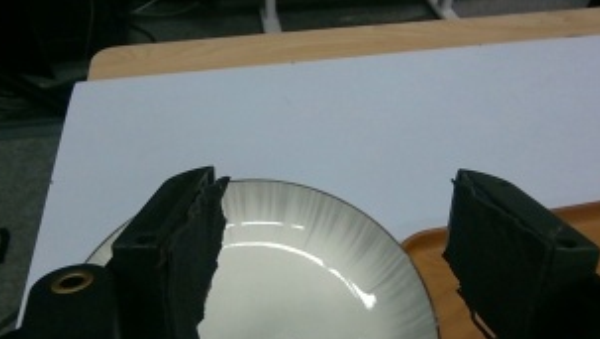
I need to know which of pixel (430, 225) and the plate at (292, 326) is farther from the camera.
Pixel (430, 225) is the farther one.
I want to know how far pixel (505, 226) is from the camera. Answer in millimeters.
Estimated at 81 mm.
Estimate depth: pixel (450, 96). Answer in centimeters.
Approximately 38.8 cm.
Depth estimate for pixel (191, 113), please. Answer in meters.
The camera is 0.359 m from pixel (191, 113).
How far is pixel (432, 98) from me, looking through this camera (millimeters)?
About 384 mm from the camera.
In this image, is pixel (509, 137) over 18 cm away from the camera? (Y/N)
Y
